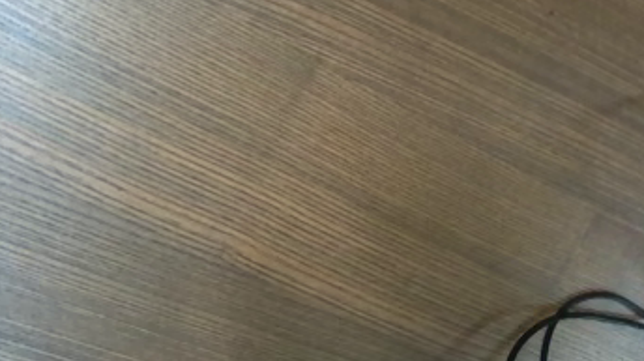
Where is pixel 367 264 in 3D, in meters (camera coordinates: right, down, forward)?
(0.022, 0.041, 0.291)

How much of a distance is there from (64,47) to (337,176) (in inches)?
5.08

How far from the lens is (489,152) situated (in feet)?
0.970

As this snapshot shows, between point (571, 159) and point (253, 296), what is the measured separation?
17.2 cm

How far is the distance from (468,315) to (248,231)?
120 millimetres

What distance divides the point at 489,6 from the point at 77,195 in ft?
0.675

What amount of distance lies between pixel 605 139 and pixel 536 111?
42 millimetres

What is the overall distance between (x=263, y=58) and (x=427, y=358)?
167mm

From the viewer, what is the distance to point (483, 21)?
287 millimetres

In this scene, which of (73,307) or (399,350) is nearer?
(73,307)

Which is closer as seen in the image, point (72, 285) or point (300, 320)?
point (72, 285)

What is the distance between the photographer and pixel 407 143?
0.288m

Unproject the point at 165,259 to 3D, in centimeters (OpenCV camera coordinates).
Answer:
(-7.0, 3.5, 27.4)

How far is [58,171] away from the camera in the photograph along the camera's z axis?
0.262m

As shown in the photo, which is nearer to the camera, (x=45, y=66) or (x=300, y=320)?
(x=45, y=66)

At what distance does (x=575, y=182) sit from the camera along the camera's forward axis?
0.306m

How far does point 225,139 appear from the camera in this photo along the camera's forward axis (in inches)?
10.72

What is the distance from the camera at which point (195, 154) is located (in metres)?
0.271

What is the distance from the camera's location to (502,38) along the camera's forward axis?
0.952 feet

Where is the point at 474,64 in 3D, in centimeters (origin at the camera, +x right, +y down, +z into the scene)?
(7.3, -5.5, 28.9)

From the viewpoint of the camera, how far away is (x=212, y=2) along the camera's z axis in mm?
265
